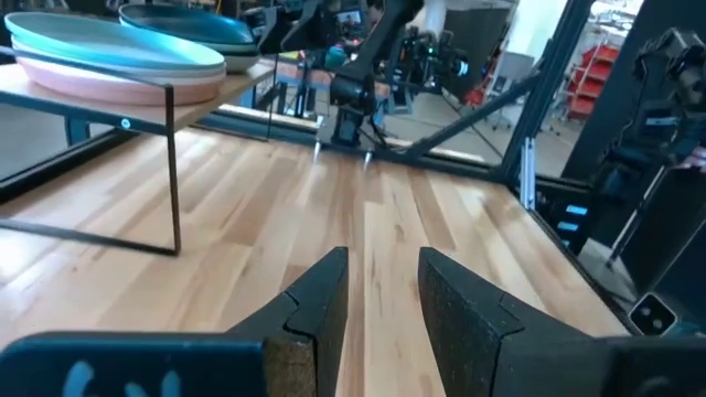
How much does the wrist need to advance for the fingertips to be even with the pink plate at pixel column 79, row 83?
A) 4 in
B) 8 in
B
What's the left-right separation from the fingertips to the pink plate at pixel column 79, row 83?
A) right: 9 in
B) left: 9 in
B
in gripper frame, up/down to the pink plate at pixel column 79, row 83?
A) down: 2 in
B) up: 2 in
B
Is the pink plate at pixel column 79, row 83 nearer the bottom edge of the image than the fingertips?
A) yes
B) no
B
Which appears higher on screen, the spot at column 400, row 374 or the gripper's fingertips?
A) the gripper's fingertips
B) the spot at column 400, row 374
A
